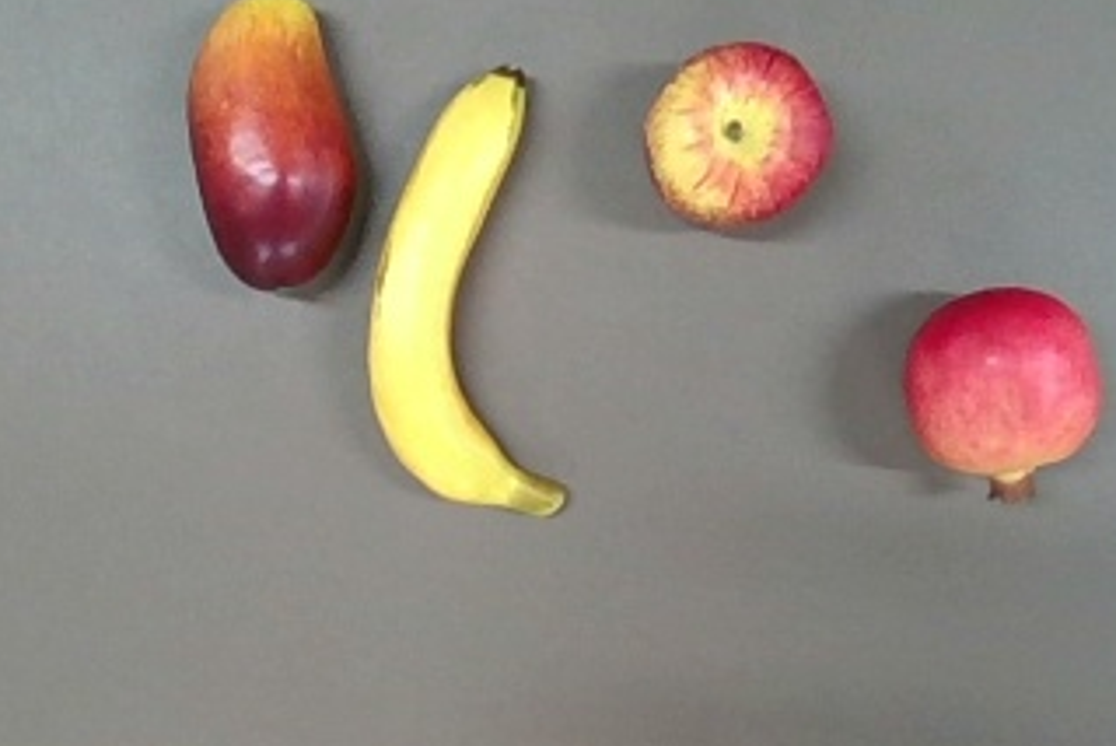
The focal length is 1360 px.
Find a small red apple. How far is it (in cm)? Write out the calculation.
Location: (743, 117)
Endpoints: (652, 176), (821, 92)
Size in the image = √((821 − 652)² + (176 − 92)²) = 189 px
True size ≈ 7.1 cm
Depth = focal length × true size ÷ size in the image = 1360 × 7.1 ÷ 189 = 51.1 cm
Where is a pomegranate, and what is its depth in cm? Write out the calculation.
Location: (1005, 390)
Endpoints: (932, 313), (1073, 454)
Size in the image = √((1073 − 932)² + (454 − 313)²) = 199 px
True size ≈ 7.9 cm
Depth = focal length × true size ÷ size in the image = 1360 × 7.9 ÷ 199 = 54.0 cm
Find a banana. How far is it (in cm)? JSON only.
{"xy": [439, 439], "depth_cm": 58.9}
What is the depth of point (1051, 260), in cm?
58.3
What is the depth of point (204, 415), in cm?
63.1
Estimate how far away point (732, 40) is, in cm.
57.9
